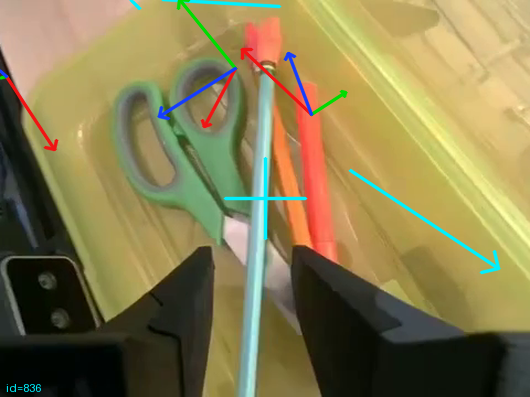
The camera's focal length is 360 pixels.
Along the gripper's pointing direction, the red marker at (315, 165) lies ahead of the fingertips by 2.5in.
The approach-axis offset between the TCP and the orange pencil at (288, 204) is 2.2in.
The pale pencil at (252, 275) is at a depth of 5.8in.
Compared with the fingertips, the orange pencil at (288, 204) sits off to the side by 0.7in right.
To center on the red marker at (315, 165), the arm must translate right.
